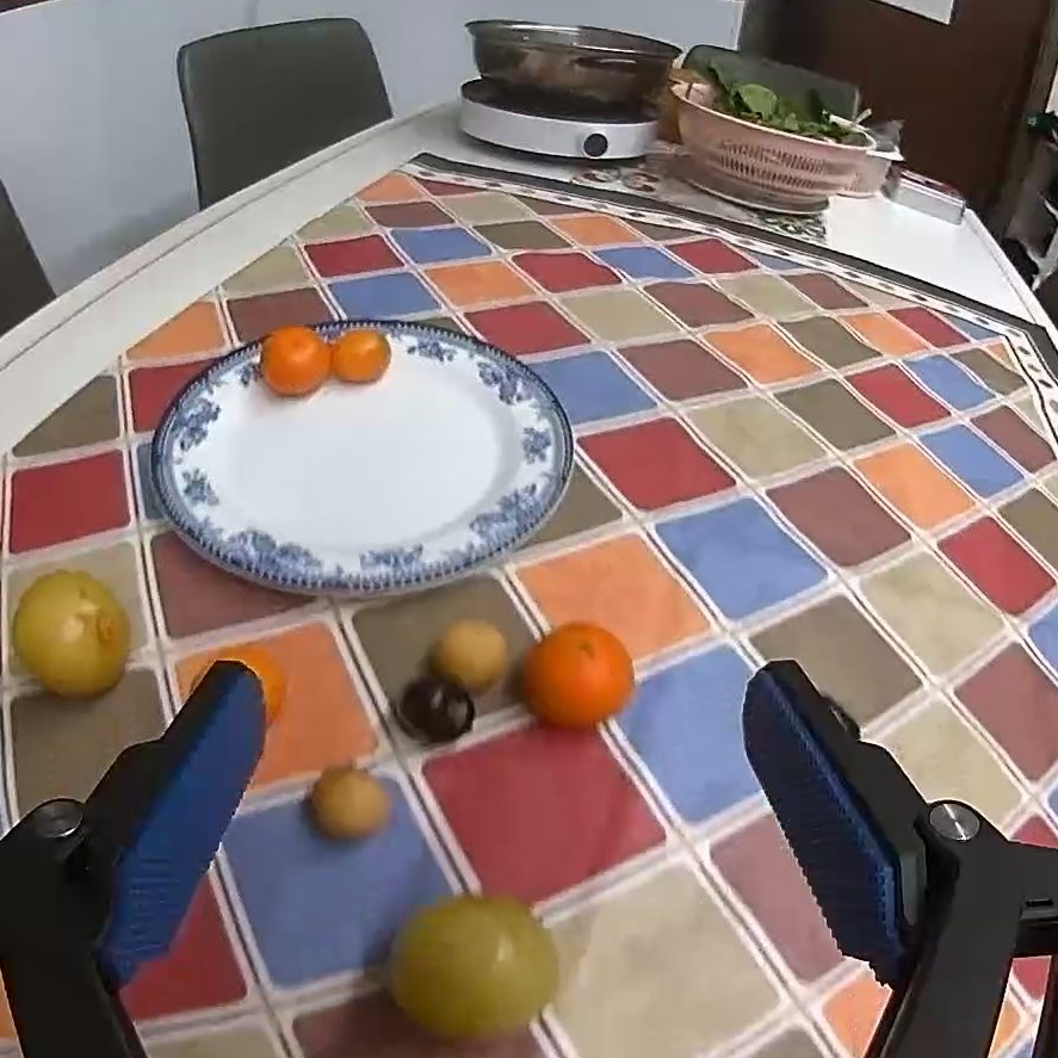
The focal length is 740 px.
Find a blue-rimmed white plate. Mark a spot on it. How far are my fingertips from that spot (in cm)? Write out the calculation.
Where the fingertips would meet: pixel (511, 668), depth ≈ 12.9 cm
Blue-rimmed white plate: pixel (373, 492), depth ≈ 35.2 cm
Forward = object depth - fingertip depth = 35.2 - 12.9 = 22.3 cm
Right of the fingertips ≈ -6.5 cm
Down from the fingertips ≈ -2.4 cm
Total distance = sqrt(forward^2 + right^2 + down^2) = sqrt(22.3^2 + (-6.5)^2 + (-2.4)^2) = 23.4 cm
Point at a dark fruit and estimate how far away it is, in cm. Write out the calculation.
Pixel: (435, 709)
Opposite edges: (401, 695), (470, 729)
Size in pixels = sqrt((470 - 401)^2 + (729 - 695)^2) = 77 px
True size ≈ 2.7 cm
Distance = focal length * true size / size in pixels = 740 * 2.7 / 77 = 25.9 cm
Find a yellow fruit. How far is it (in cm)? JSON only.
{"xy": [70, 631], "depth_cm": 22.8}
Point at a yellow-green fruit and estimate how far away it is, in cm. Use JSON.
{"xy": [474, 964], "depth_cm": 16.0}
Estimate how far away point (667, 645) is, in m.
0.299
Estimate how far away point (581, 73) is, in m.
0.716
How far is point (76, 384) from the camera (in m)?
0.401
